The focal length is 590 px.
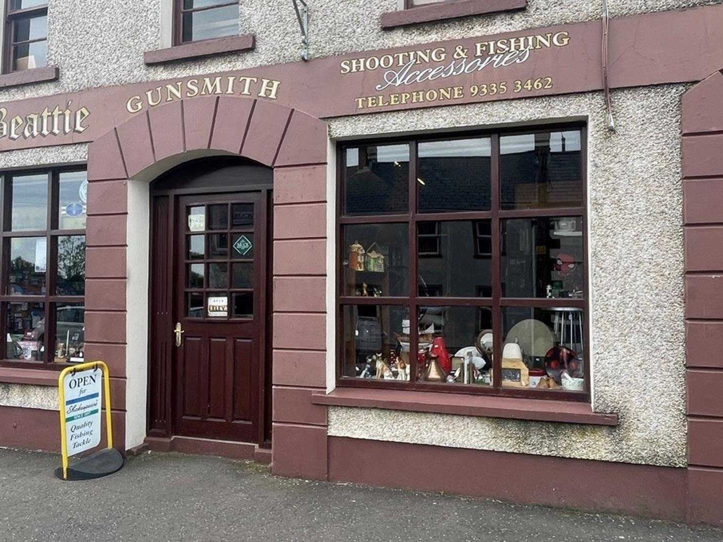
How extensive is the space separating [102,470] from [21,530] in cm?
109

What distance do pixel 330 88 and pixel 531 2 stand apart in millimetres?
1687

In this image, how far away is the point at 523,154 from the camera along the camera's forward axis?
4.83 m

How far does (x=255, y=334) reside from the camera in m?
5.49

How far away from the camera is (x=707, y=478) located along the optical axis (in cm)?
424

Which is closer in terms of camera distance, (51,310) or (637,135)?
(637,135)

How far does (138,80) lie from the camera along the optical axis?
18.2 feet

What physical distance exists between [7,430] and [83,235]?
2132 mm

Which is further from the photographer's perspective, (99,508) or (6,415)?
(6,415)

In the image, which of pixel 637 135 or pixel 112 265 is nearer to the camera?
pixel 637 135

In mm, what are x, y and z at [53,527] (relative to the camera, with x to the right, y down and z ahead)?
(-2142, 1791, 3989)

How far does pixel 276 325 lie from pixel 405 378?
3.88ft

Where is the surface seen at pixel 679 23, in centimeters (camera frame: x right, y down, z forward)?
(223, -175, 439)

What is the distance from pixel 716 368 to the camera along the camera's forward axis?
424 centimetres

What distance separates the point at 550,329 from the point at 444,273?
3.04ft

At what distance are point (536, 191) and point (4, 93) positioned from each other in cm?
540

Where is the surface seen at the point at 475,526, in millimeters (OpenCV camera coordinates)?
(773, 1744, 4132)

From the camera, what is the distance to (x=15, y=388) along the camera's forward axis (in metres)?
5.77

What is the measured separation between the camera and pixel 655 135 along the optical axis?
4416 mm

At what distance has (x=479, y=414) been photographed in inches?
180

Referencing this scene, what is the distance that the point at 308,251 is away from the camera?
16.4 feet
